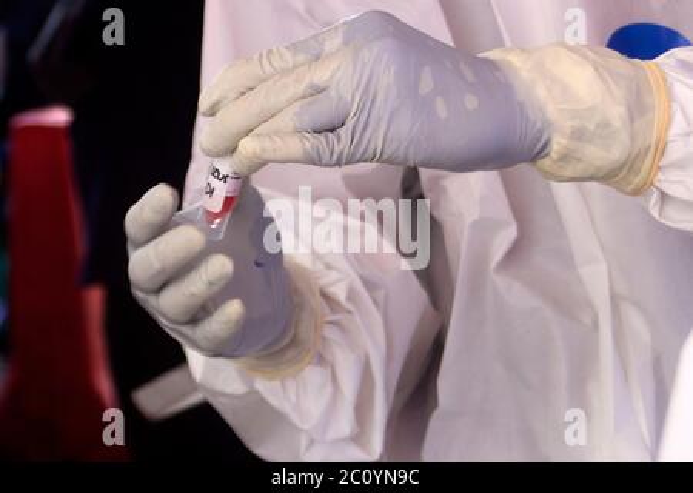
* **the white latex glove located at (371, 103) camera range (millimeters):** 731
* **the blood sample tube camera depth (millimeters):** 778
